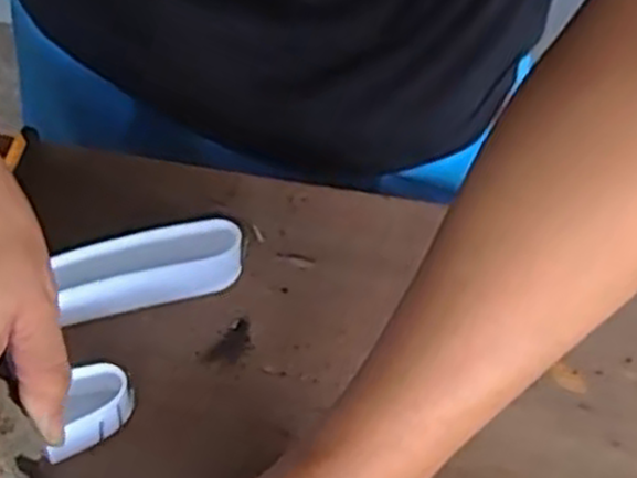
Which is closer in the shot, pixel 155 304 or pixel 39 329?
pixel 39 329

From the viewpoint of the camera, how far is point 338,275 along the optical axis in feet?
1.68

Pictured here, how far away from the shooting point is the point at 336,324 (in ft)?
1.63

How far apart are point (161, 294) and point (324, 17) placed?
16.8 cm

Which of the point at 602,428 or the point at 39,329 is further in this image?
the point at 602,428

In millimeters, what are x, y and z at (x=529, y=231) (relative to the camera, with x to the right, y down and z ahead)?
(75, -1, 346)

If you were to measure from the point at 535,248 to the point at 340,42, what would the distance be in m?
0.20

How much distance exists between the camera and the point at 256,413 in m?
0.47

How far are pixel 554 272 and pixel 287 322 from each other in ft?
0.61

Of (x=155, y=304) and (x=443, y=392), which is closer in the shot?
(x=443, y=392)

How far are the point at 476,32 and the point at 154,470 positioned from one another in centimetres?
28.9

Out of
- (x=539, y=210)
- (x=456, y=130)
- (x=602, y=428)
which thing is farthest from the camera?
(x=456, y=130)

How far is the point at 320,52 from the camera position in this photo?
500mm

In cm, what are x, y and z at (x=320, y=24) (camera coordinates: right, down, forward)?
(-0.2, -11.1, 49.1)

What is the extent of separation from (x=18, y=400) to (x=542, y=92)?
241 millimetres

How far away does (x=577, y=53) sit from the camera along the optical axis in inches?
14.01

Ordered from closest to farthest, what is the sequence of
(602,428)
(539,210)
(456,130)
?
1. (539,210)
2. (602,428)
3. (456,130)

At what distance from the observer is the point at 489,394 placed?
367 mm

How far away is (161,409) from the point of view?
1.507ft

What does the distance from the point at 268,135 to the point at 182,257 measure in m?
0.12

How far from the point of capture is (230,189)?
0.53 m

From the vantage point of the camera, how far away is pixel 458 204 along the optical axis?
1.248 feet

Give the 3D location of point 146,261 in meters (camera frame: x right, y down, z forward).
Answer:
(-0.092, 0.012, 0.465)
